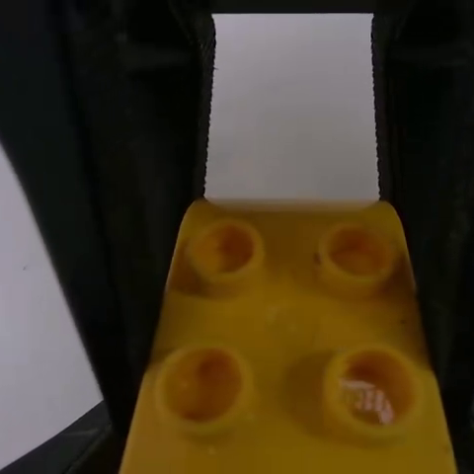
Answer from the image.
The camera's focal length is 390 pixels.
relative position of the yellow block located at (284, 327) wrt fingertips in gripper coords Head 0.001 m left, 0.035 m up and 0.023 m back.
